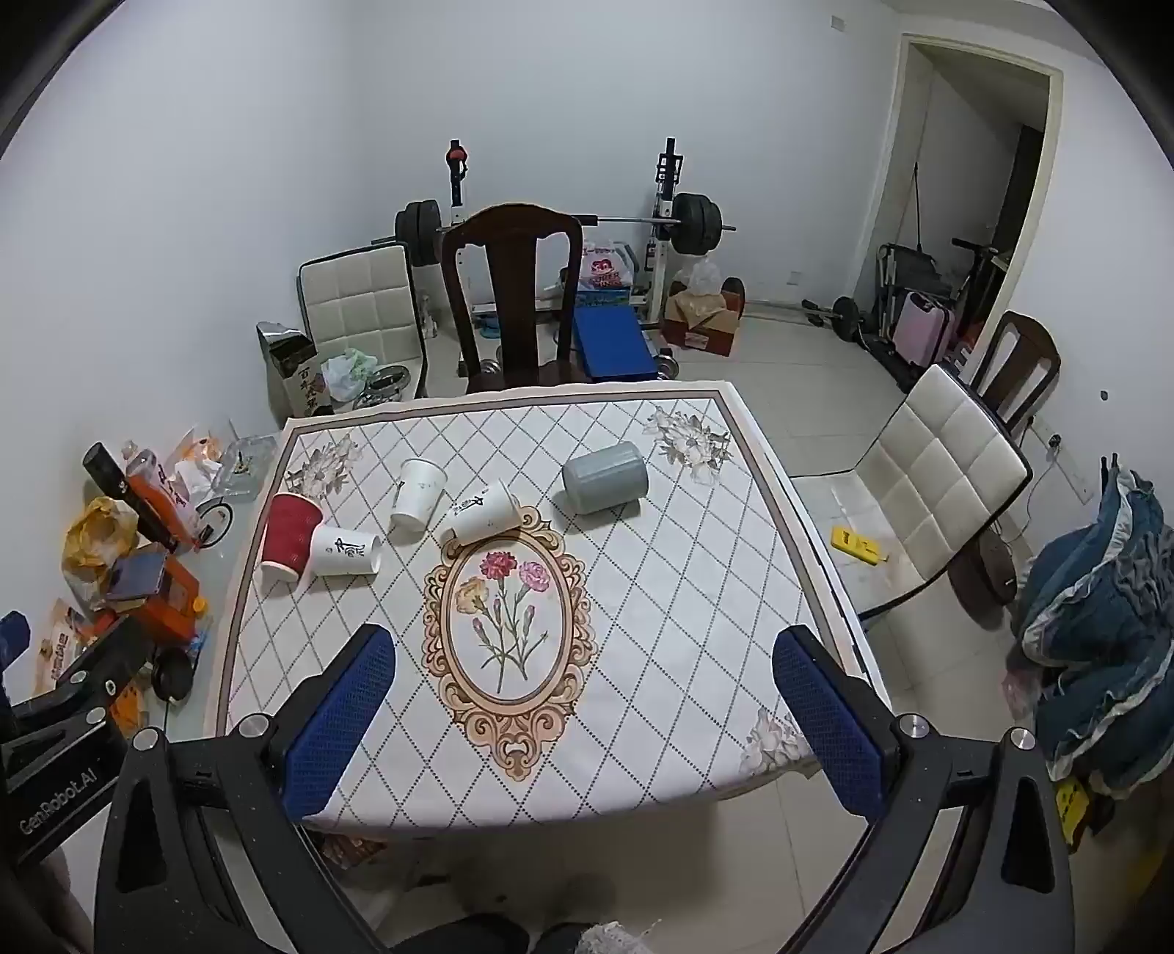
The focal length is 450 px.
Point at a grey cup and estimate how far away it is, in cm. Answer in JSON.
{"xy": [605, 478], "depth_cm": 61.6}
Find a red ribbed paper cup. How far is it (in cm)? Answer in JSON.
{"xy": [288, 541], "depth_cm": 54.8}
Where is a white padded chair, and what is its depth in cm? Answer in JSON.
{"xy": [932, 485], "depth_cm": 89.0}
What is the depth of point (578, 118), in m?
1.650
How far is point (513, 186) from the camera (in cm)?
189.5
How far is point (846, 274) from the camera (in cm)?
253.7
